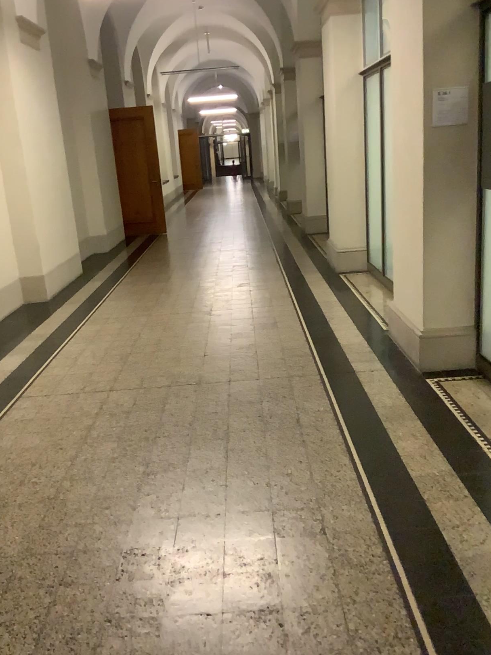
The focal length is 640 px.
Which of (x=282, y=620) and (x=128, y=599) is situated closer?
(x=282, y=620)

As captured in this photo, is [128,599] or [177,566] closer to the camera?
[128,599]

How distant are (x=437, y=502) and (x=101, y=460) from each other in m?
1.65

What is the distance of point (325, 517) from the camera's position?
2.67 metres

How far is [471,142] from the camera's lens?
151 inches

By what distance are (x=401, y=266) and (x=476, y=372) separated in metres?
0.88

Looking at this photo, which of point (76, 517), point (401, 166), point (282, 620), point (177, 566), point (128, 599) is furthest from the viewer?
point (401, 166)

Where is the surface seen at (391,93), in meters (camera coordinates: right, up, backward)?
(1.00, 1.60, -4.40)

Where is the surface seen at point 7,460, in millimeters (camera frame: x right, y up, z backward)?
(-1248, -696, -3376)

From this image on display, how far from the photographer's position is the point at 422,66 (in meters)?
3.77

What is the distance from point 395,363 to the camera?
4406 mm

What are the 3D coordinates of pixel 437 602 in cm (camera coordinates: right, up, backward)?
(63, -90, -214)

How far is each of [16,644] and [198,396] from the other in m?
2.13

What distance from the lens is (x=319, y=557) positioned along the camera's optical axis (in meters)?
2.42

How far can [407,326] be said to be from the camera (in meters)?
4.40

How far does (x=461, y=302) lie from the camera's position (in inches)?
163

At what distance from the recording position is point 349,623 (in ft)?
6.82

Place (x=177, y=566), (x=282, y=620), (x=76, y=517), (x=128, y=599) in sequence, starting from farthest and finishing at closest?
(x=76, y=517) > (x=177, y=566) > (x=128, y=599) > (x=282, y=620)

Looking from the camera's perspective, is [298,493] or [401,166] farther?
[401,166]

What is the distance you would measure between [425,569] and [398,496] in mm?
494

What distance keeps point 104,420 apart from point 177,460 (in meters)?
0.74

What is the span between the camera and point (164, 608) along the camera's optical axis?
2210 millimetres

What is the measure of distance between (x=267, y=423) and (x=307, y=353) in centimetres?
123
